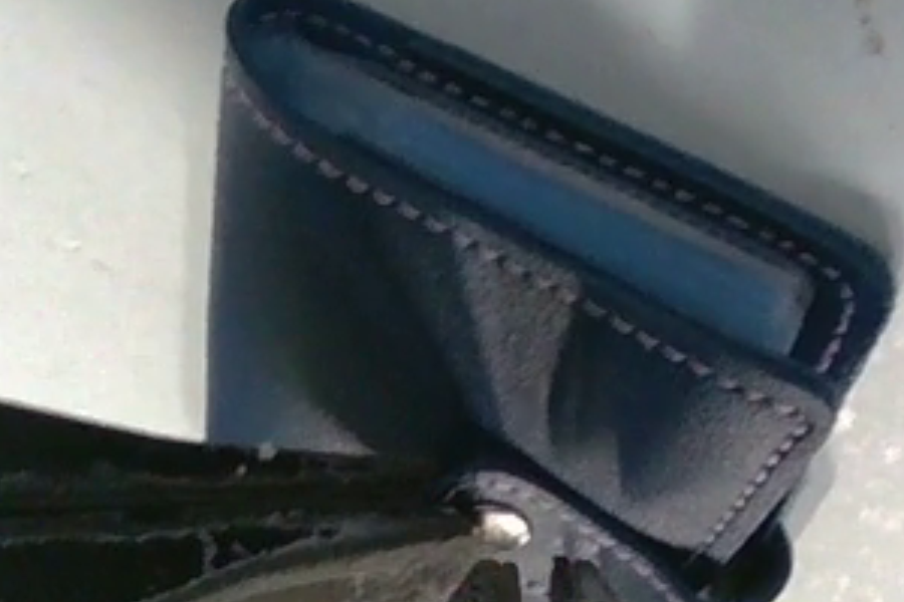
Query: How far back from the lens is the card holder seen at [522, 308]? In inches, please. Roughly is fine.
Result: 5
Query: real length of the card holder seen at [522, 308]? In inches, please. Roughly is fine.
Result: 3
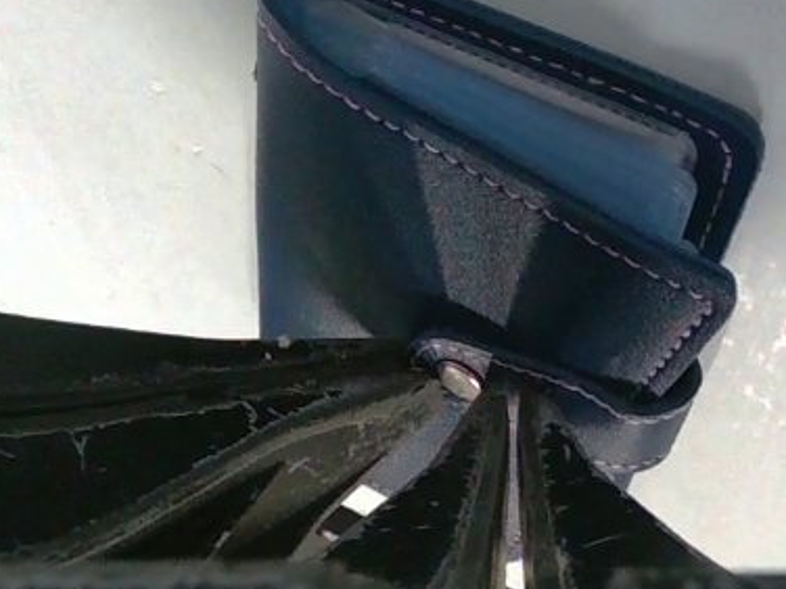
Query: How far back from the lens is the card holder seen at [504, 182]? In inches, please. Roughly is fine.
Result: 5
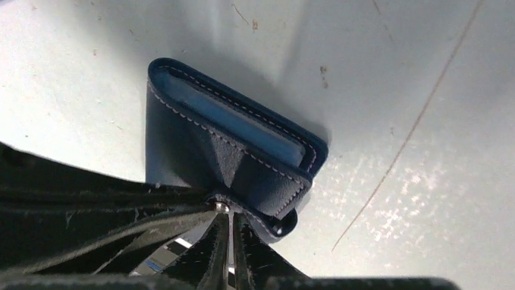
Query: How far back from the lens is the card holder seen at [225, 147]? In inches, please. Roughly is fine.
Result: 5
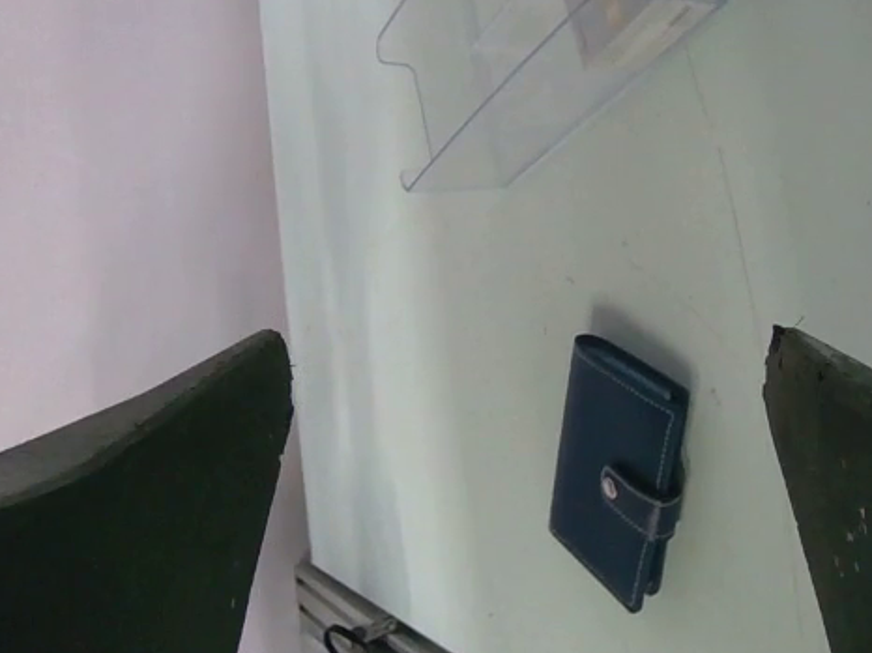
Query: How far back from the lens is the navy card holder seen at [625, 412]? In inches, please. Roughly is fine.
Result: 14
